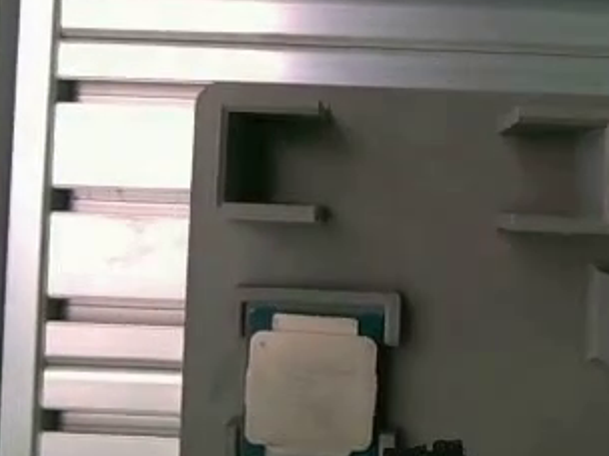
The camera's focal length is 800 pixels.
Looking through the camera, the surface at x=441, y=335 is about 28.1 centimetres away.
Looking through the camera, the surface at x=179, y=405 is about 29.8 centimetres away.
Looking through the camera, the cpu at pixel x=313, y=389 is about 27.1 centimetres away.
Looking through the camera, the surface at x=293, y=365 is about 27.1 centimetres away.
Looking through the camera, the surface at x=287, y=351 is about 27.1 centimetres away.
Looking through the camera, the surface at x=449, y=369 is about 28.1 centimetres away.
The cpu at pixel x=313, y=389 and the surface at x=287, y=351 sit about 1.5 centimetres from each other.
